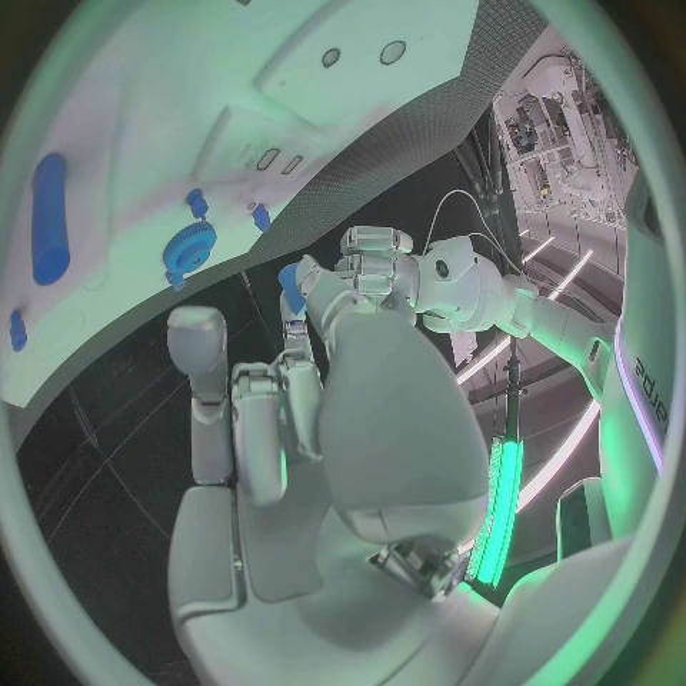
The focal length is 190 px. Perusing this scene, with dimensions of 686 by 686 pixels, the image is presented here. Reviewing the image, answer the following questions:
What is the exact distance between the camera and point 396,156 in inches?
11.95

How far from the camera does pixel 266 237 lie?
0.339 metres

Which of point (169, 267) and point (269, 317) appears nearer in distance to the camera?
point (169, 267)

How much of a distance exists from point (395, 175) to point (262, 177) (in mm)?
421

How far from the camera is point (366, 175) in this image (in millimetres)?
333

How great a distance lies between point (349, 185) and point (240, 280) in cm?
78.1

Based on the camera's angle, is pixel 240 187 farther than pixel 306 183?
No

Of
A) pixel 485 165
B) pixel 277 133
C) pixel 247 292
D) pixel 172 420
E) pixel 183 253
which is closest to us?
pixel 277 133

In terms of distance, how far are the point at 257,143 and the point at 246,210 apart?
108mm

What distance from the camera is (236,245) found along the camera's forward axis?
0.272m

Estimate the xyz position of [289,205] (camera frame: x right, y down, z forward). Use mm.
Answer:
(-75, -177, 272)

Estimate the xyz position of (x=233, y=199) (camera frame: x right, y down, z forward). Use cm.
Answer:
(-10.6, -11.9, 16.1)

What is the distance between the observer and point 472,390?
2.869m

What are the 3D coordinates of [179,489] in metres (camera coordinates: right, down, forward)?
(-0.603, 0.448, 0.508)

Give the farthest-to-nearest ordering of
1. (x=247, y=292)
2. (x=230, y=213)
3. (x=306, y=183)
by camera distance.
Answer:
(x=247, y=292) → (x=306, y=183) → (x=230, y=213)

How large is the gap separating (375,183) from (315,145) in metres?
0.338

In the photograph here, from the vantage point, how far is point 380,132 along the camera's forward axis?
0.194 m

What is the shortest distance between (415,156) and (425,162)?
0.109 metres

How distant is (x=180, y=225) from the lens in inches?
5.11

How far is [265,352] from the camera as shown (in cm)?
96.5

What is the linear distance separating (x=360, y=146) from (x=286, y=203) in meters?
0.128

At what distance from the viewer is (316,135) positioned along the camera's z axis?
13.7 cm

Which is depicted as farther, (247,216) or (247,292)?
(247,292)
